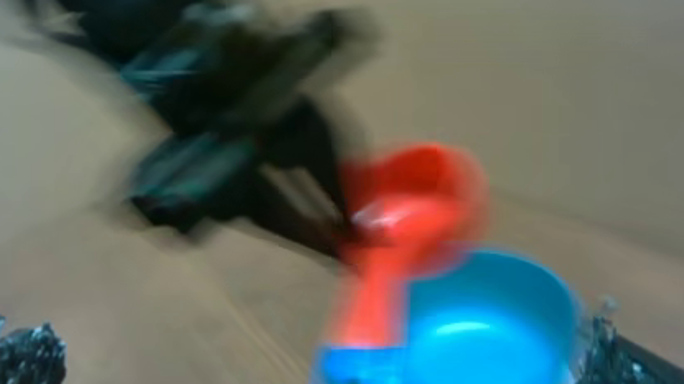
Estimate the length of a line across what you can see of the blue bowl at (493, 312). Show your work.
True size: about 13.8 cm
Edges: (408, 326), (574, 342)
Apparent size = sqrt((574 - 408)^2 + (342 - 326)^2) = 167 px
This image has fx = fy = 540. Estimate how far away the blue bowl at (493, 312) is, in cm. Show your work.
Distance = focal length * true size / apparent size = 540 * 13.8 / 167 = 44.6 cm
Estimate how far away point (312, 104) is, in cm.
17.9
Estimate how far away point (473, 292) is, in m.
0.466
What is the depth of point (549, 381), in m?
0.386
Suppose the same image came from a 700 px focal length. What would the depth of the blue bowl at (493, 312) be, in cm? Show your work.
Distance = focal length * true size / apparent size = 700 * 13.8 / 167 = 57.8 cm
